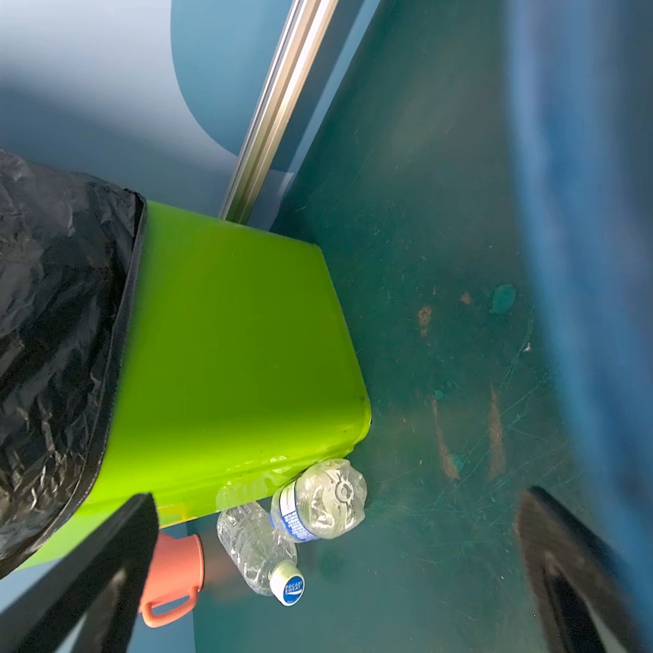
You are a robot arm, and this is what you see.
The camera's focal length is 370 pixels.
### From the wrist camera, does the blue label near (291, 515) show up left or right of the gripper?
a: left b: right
a: left

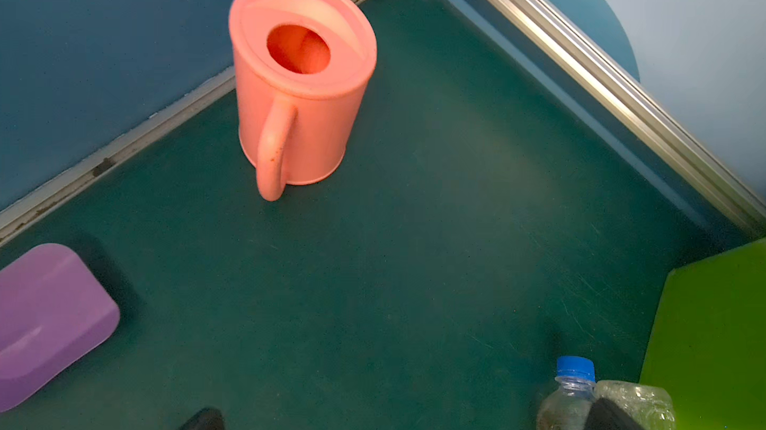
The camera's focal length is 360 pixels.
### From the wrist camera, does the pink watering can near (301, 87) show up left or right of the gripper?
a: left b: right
a: left

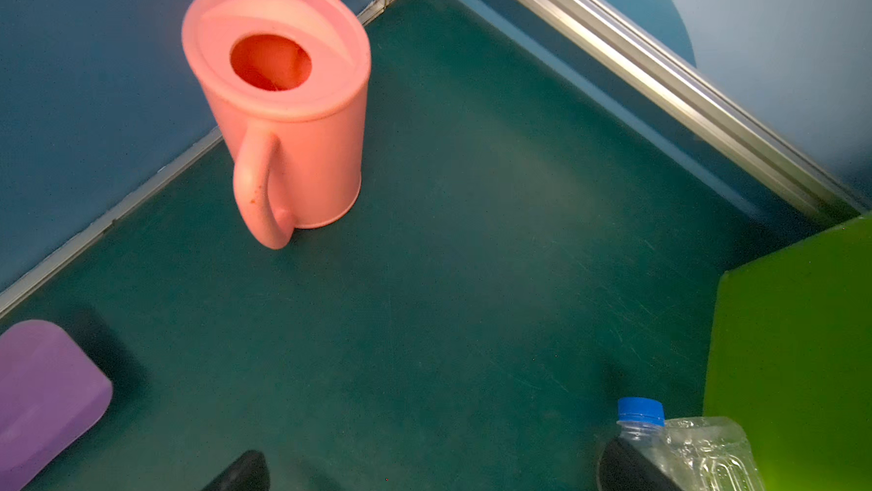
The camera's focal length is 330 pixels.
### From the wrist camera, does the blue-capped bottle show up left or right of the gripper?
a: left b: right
b: right

